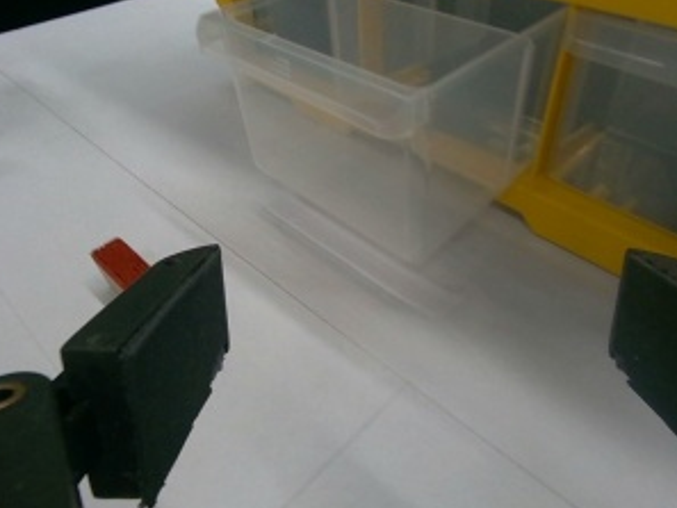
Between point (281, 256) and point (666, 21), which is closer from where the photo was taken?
point (666, 21)

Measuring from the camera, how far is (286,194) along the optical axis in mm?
291

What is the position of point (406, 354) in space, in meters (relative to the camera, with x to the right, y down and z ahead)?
(0.029, 0.042, 0.208)

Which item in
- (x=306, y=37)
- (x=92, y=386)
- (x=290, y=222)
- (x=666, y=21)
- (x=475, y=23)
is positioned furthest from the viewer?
(x=290, y=222)

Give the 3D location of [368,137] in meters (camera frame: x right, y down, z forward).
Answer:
(0.011, -0.042, 0.178)

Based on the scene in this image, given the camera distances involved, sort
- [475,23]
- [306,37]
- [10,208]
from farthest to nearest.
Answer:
[10,208]
[306,37]
[475,23]

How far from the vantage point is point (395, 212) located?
0.637 feet

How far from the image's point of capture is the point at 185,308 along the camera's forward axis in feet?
0.261

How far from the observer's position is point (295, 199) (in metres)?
0.288

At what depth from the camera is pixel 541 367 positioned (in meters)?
0.198

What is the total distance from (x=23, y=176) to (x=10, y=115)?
93mm

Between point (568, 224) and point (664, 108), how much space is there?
0.214 feet

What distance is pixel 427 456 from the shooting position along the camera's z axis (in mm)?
177

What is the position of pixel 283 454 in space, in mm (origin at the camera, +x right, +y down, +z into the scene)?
(-20, 73, 182)

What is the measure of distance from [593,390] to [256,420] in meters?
0.133

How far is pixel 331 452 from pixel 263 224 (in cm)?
13.4

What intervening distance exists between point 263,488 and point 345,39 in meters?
0.211

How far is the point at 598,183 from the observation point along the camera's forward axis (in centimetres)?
22.2

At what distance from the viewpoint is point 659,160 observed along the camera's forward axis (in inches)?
7.75

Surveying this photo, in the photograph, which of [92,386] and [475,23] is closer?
[92,386]

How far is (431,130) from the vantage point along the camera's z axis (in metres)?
0.160

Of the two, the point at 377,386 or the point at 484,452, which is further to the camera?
the point at 377,386
